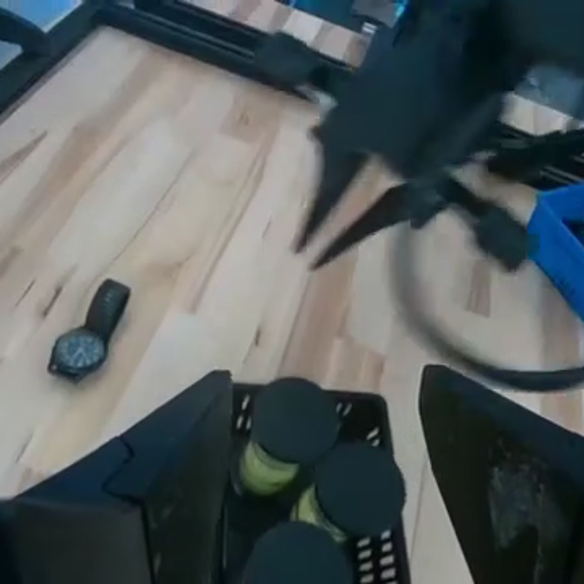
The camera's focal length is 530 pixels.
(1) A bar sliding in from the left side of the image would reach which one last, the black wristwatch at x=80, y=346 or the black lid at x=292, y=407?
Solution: The black lid.
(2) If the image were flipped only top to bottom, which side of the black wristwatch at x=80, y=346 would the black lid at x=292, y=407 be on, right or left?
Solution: Right.
